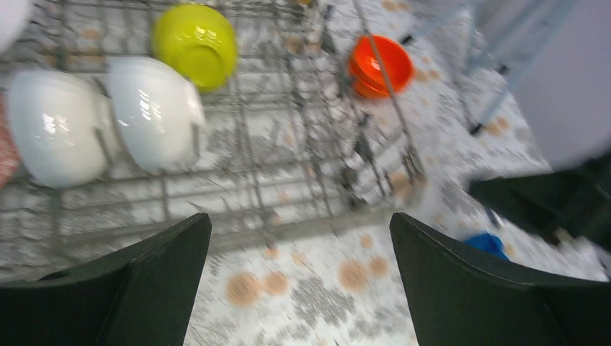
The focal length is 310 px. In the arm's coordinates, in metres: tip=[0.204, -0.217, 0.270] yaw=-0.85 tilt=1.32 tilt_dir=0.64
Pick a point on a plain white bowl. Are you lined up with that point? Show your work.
Plain white bowl: at (153, 95)
Where the gripper would land if lowered vertically: (239, 279)
Error right in the image ≈ -0.107 m
Error up in the image ≈ 0.138 m
Image right, in the arm's axes = (cos(yaw), sin(yaw)) = (cos(-0.85), sin(-0.85)) = (0.660, -0.751)
Image up, in the arm's axes = (-sin(yaw), cos(yaw)) = (0.751, 0.660)
Move = error right × image right + error up × image up = -0.107 × (0.660, -0.751) + 0.138 × (0.751, 0.660) = (0.033, 0.171) m
Goal = tip + move = (0.204, -0.217) + (0.033, 0.171) = (0.237, -0.046) m
Length of the move = √(0.033² + 0.171²) = 0.174 m
Lined up (within 0.02 m)? 0.174 ≥ 0.02, so no
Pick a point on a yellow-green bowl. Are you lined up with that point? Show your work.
Yellow-green bowl: at (194, 35)
Where the gripper would land if lowered vertically: (239, 279)
Error right in the image ≈ -0.092 m
Error up in the image ≈ 0.259 m
Image right, in the arm's axes = (cos(yaw), sin(yaw)) = (cos(-0.85), sin(-0.85)) = (0.660, -0.751)
Image up, in the arm's axes = (-sin(yaw), cos(yaw)) = (0.751, 0.660)
Move = error right × image right + error up × image up = -0.092 × (0.660, -0.751) + 0.259 × (0.751, 0.660) = (0.134, 0.240) m
Goal = tip + move = (0.204, -0.217) + (0.134, 0.240) = (0.338, 0.023) m
Length of the move = √(0.134² + 0.240²) = 0.275 m
Lined up (within 0.02 m)? 0.275 ≥ 0.02, so no
